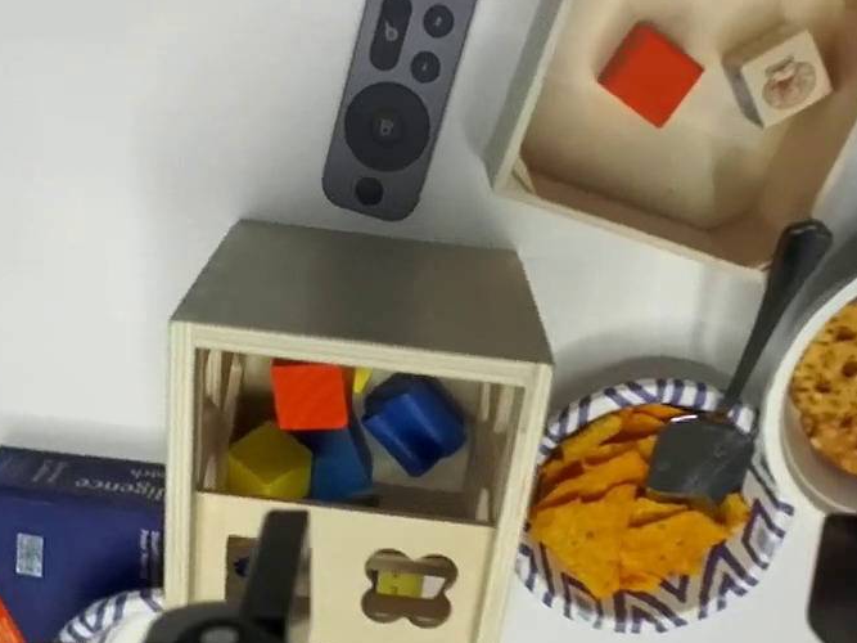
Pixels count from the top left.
Would the red block at 649,76 survive a crop that discards the left half of the image?
Answer:
yes
After swapping the positions of the red block at 649,76 and the slim dark remote at 415,18 in an editor, which side of the red block at 649,76 is the slim dark remote at 415,18 on, right or left?
Answer:
right
